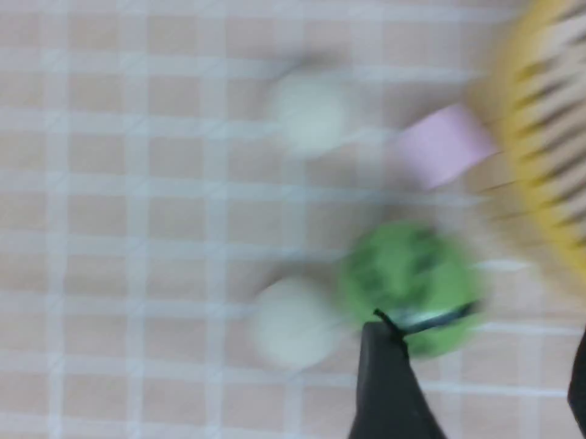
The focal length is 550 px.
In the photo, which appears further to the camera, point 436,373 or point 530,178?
point 436,373

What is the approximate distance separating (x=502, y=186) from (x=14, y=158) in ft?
0.95

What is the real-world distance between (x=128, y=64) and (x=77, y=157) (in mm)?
66

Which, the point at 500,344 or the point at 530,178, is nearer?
the point at 530,178

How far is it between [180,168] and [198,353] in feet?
0.38

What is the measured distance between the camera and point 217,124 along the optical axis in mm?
344

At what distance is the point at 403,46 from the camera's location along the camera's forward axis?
0.35m

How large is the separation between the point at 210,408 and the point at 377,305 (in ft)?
0.44

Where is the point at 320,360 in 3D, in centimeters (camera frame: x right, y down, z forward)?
(1.7, 8.7, 33.8)

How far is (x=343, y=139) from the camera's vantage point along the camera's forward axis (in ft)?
1.13

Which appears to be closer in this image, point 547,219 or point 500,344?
point 547,219

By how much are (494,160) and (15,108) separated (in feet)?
0.94

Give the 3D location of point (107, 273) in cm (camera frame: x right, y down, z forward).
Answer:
(-11.5, 3.4, 33.8)

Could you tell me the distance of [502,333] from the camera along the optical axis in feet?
1.12

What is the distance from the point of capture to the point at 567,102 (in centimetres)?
32.1

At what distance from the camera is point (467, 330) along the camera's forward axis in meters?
0.28

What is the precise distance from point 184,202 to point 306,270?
8.7cm

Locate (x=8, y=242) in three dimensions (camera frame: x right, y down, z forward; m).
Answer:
(-0.177, 0.014, 0.338)

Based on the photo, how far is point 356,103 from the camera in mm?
347

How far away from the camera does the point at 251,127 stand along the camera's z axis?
344mm

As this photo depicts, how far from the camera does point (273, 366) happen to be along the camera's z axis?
0.34m
